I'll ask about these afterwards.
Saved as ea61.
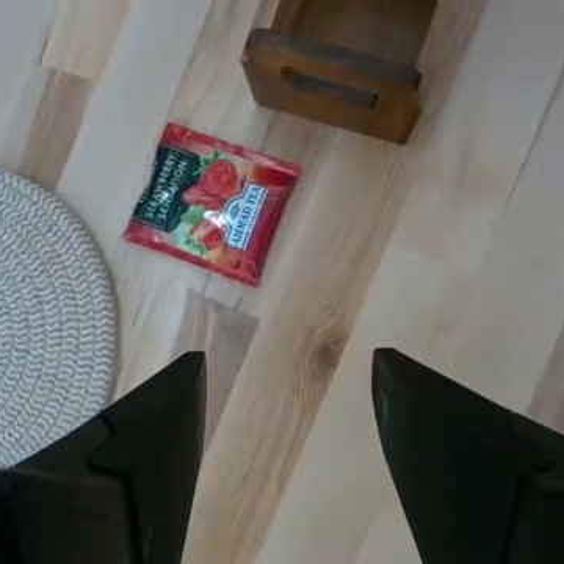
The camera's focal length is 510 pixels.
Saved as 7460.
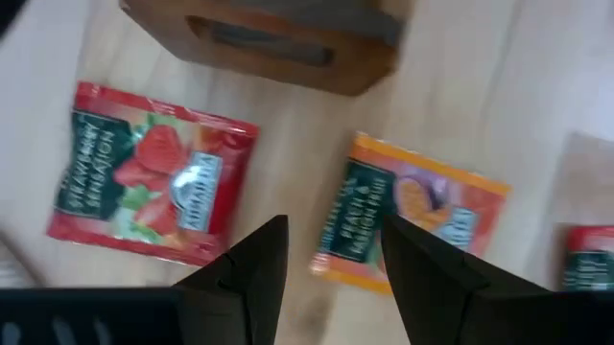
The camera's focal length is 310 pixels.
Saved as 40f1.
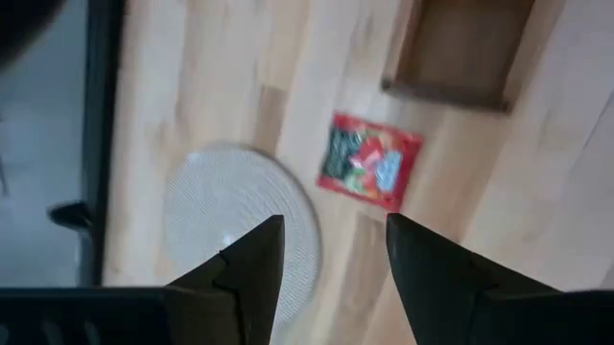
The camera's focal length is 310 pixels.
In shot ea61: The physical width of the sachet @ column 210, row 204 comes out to 2.7 inches.
